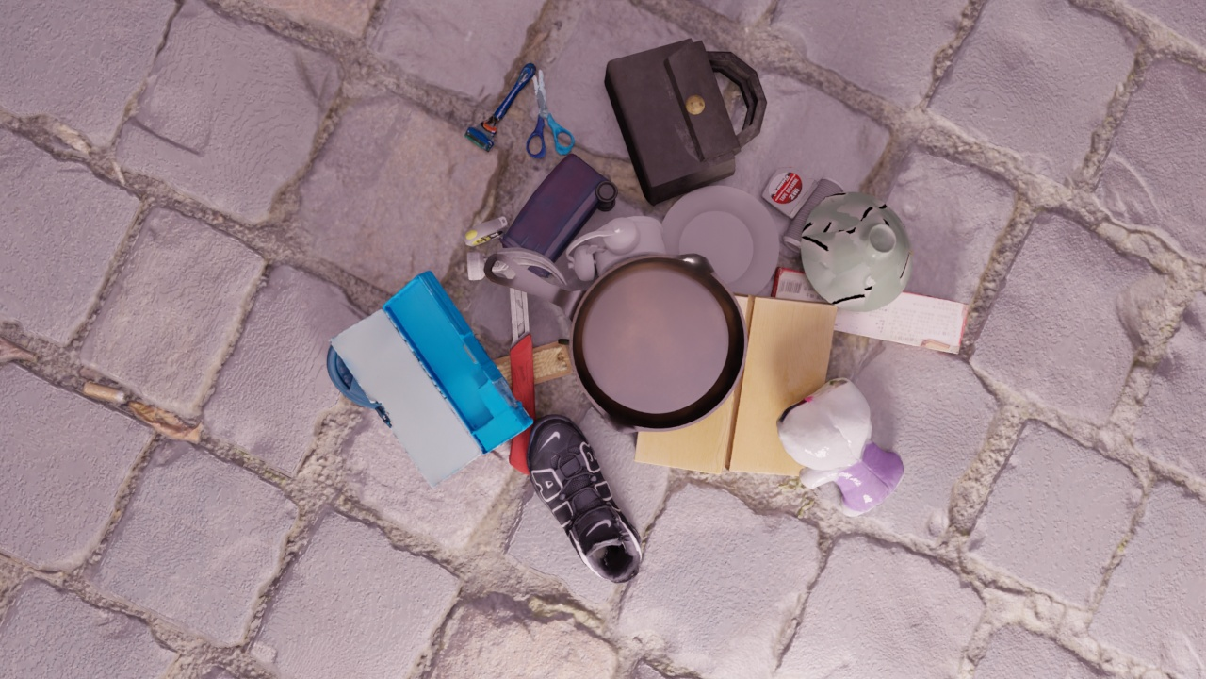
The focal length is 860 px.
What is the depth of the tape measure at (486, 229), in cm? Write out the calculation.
Edge pixels: (464, 240), (508, 223)
Actual size across the view ≈ 6.5 cm
Apparent size = √((508 - 464)² + (240 - 223)²) = 47 px
Distance from the camera = focal length · actual size / apparent size = 860 · 6.5 / 47 = 118.9 cm
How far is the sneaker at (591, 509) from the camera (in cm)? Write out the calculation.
Edge pixels: (537, 419), (625, 582)
Actual size across the view ≈ 24.5 cm
Apparent size = √((625 - 537)² + (582 - 419)²) = 185 px
Distance from the camera = focal length · actual size / apparent size = 860 · 24.5 / 185 = 113.9 cm
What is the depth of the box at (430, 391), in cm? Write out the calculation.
Edge pixels: (371, 314), (475, 459)
Actual size across the view ≈ 23.8 cm
Apparent size = √((475 - 371)² + (459 - 314)²) = 178 px
Distance from the camera = focal length · actual size / apparent size = 860 · 23.8 / 178 = 115.0 cm
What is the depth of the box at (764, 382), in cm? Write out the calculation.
Edge pixels: (635, 460), (835, 309)
Actual size across the view ≈ 34.6 cm
Apparent size = √((835 - 635)² + (460 - 309)²) = 251 px
Distance from the camera = focal length · actual size / apparent size = 860 · 34.6 / 251 = 118.5 cm
